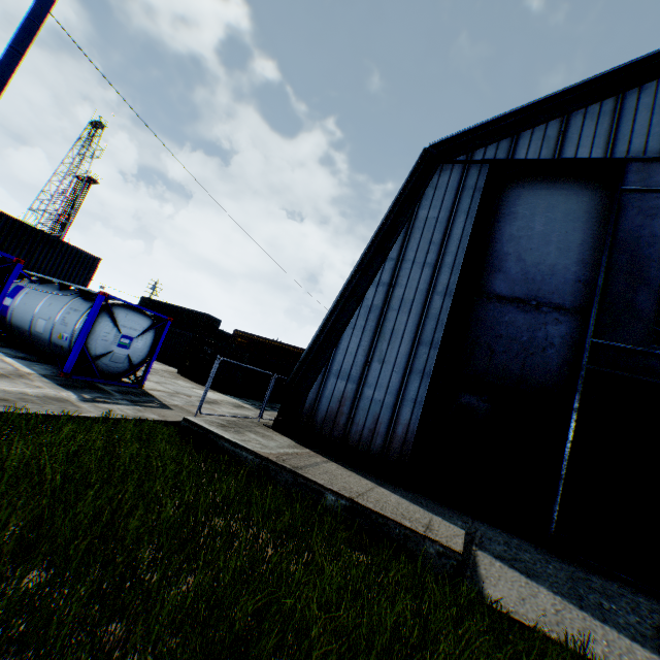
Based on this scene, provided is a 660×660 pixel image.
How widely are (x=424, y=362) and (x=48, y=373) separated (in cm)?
1171

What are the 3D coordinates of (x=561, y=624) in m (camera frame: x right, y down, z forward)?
(3.55, 4.52, 5.06)

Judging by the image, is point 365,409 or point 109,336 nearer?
point 365,409

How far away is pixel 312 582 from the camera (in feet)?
12.3

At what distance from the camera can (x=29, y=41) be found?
6.21 m

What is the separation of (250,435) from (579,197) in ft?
39.3

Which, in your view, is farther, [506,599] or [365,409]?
[365,409]

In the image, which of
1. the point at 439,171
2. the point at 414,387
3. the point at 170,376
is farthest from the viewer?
the point at 170,376

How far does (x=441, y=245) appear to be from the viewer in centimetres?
1080

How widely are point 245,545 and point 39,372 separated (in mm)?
9889

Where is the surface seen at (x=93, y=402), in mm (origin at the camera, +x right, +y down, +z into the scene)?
(-6348, 1950, 8852)

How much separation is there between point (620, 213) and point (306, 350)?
9.72 metres

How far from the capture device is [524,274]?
32.9ft

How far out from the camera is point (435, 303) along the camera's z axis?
10328 millimetres

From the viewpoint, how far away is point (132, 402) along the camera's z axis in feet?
33.8

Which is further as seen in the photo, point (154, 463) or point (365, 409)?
point (365, 409)

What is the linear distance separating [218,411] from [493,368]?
34.3ft

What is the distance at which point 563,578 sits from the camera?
6211 mm

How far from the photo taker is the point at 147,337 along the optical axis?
13086 mm

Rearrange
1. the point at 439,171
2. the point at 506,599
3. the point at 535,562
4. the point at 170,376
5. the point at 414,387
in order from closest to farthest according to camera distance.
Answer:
the point at 506,599 < the point at 535,562 < the point at 414,387 < the point at 439,171 < the point at 170,376

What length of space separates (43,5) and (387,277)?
32.5 ft

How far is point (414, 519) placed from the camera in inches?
251

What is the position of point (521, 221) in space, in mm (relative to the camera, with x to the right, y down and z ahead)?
(6109, -3475, 10539)
